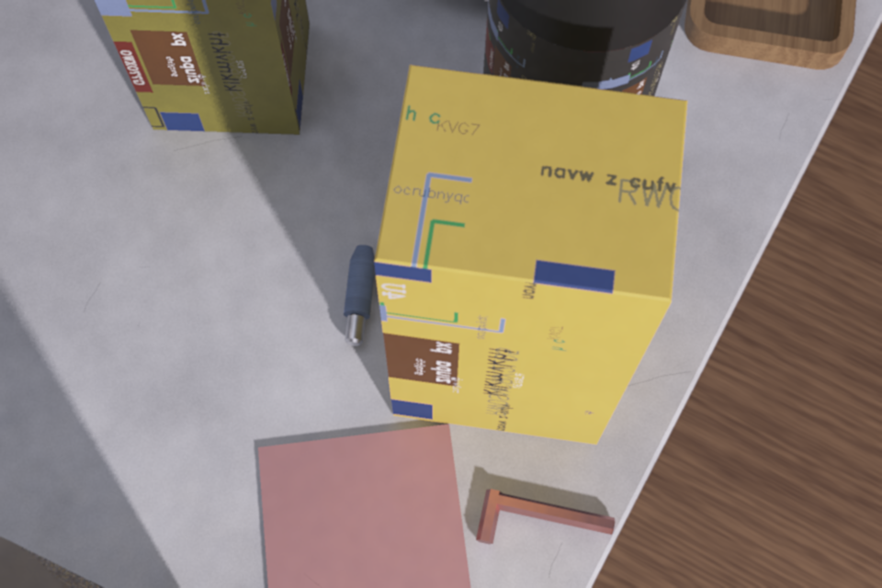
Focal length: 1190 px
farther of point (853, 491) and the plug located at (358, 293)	Point (853, 491)
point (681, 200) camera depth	58 cm
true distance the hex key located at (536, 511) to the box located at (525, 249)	18 cm
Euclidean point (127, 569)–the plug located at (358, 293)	16 cm
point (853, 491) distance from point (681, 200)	93 cm
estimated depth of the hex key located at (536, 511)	52 cm
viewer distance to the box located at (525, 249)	37 cm
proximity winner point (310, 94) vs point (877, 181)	Point (310, 94)
